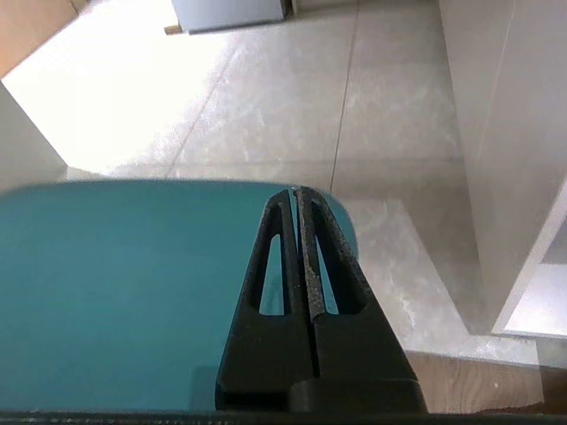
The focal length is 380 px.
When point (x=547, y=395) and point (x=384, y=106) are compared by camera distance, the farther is point (x=384, y=106).
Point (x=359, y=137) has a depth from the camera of 4.2 feet.
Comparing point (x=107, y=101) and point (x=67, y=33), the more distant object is point (x=67, y=33).
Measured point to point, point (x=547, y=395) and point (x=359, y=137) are 2.8 feet apart.
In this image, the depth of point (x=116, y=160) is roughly 4.9 feet.
